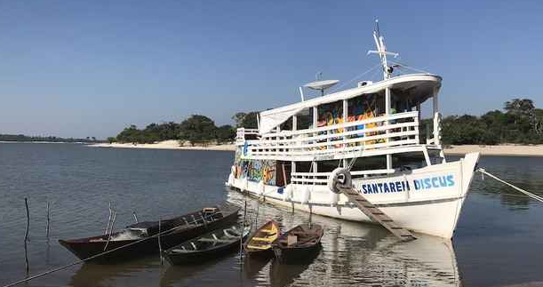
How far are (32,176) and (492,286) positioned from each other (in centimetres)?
4941

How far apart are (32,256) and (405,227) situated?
1504cm

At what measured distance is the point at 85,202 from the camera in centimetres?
3020

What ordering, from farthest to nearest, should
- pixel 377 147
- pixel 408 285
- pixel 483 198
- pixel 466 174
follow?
pixel 483 198, pixel 377 147, pixel 466 174, pixel 408 285

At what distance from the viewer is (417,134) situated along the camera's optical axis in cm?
1731

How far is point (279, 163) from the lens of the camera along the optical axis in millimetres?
25900

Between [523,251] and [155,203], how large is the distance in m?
23.1

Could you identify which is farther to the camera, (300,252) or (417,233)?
(417,233)

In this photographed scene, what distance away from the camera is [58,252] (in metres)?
16.7

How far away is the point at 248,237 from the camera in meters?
18.0

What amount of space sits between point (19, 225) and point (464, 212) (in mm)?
25177

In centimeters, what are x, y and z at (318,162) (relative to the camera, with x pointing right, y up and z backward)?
(272, -108, -2417)

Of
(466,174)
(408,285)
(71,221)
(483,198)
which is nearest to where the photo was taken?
(408,285)

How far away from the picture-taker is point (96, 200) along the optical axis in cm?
3121

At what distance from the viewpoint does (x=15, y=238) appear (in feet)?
61.7

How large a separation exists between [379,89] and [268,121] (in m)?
8.77

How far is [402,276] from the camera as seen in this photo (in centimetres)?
1351

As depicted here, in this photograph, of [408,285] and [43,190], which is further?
[43,190]

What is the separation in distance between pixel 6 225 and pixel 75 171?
38.1m

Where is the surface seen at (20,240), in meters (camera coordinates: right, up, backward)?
(-10.78, -4.17, -18.51)

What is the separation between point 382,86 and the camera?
18.4 meters

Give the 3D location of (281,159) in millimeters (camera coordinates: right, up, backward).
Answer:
(579, -937, -24616)
